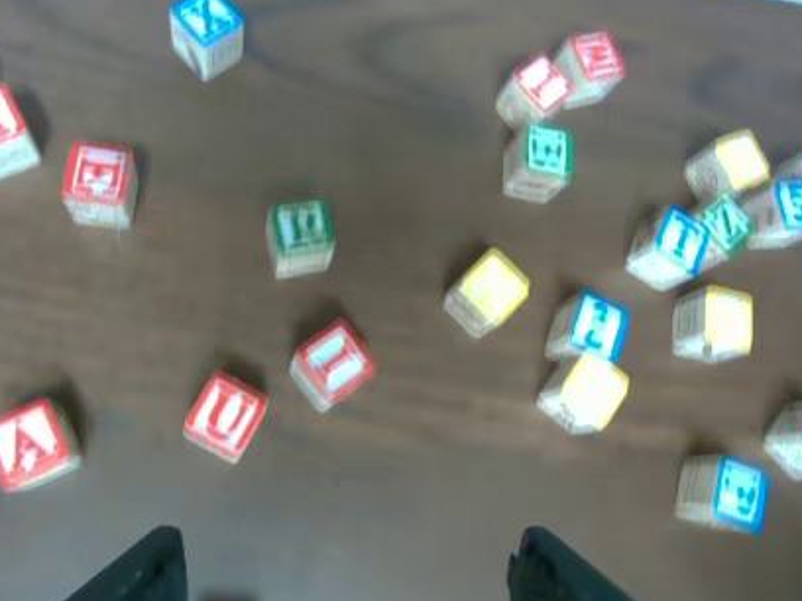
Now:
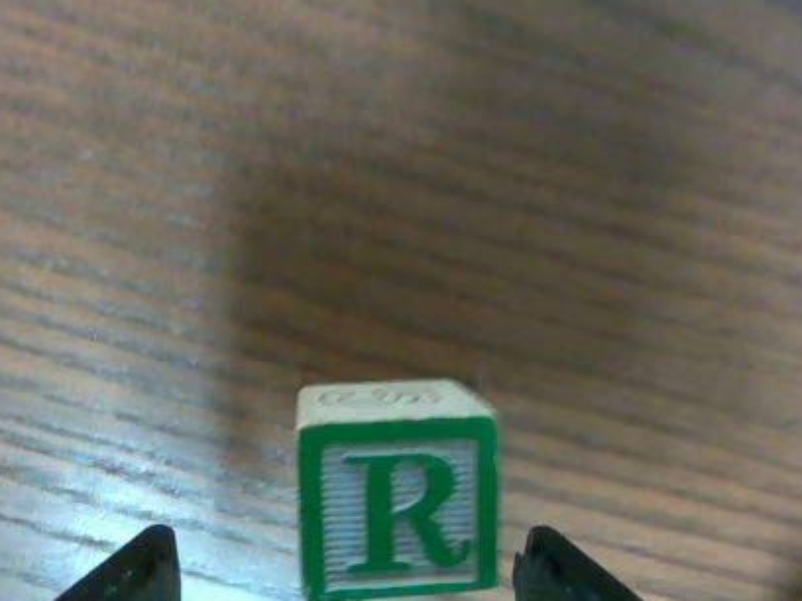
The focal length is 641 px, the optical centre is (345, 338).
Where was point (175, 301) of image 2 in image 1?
[219, 208]
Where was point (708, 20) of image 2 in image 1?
[371, 110]
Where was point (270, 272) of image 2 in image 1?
[249, 196]
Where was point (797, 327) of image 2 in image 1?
[426, 193]
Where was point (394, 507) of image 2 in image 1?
[299, 225]
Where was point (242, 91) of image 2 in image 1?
[231, 145]
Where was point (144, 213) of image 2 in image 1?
[205, 183]
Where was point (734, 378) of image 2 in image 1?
[410, 211]
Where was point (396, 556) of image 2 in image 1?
[303, 238]
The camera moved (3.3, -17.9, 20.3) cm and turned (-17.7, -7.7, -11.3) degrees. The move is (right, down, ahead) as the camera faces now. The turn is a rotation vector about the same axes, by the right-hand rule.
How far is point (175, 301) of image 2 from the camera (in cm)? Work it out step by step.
Same point in image 1: (219, 208)
Lens distortion: small
With the camera's turn undone = (219, 208) rotated by (17.7, 7.7, 11.3) degrees = (348, -32)
Shift in y = -32 - 301 = -333 px
Pixels from centre = -32 - 338 = -370 px
Depth = (focal length * move down - pixels from centre * move ahead) / shift = (641 * (-17.9) - (-370) * 20.3) / (-333) = (-11473.9 - (-7511)) / (-333) = -3962.9 / (-333) = 11.9 cm
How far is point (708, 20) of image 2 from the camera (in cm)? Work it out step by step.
Same point in image 1: (371, 110)
Lens distortion: small
With the camera's turn undone = (371, 110) rotated by (17.7, 7.7, 11.3) degrees = (547, -135)
Shift in x = 547 - 708 = -161 px
Pixels from centre = 547 - 345 = 202 px
Depth = (focal length * move right - pixels from centre * move ahead) / shift = (641 * 3.3 - 202 * 20.3) / (-161) = (2115.3 - 4100.6) / (-161) = -1985.3 / (-161) = 12.3 cm
